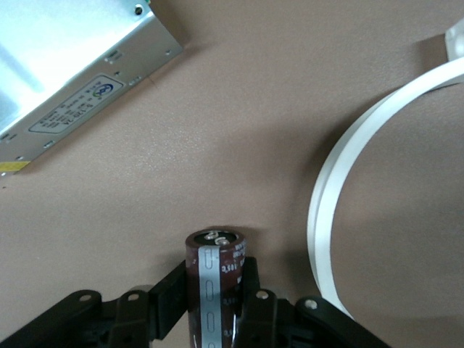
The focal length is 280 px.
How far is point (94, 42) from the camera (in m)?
0.12
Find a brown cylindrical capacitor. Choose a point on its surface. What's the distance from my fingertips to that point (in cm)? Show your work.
Where the fingertips would meet: pixel (216, 283), depth ≈ 16.4 cm
Brown cylindrical capacitor: pixel (214, 259), depth ≈ 12.4 cm
Forward = object depth - fingertip depth = 12.4 - 16.4 = -4.0 cm
Right of the fingertips ≈ 0.2 cm
Down from the fingertips ≈ -2.6 cm
Distance = √(forward² + right² + down²) = √((-4.0)² + 0.2² + (-2.6)²) = 4.8 cm
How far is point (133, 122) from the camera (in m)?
0.16
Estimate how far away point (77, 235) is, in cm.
16.8
